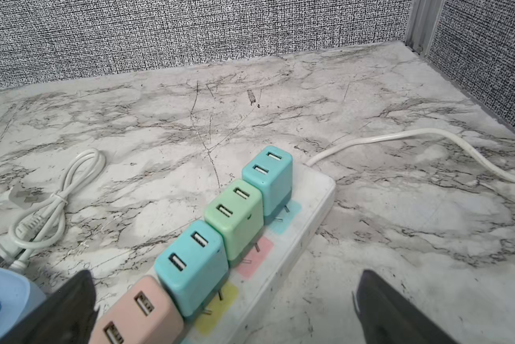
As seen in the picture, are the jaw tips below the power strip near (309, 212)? Yes.
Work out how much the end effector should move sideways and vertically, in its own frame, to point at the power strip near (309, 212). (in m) Go 0.067 m right and 0.067 m down.
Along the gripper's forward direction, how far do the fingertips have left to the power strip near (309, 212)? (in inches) The power strip near (309, 212): 4.5 in.
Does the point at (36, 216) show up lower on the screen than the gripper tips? No.
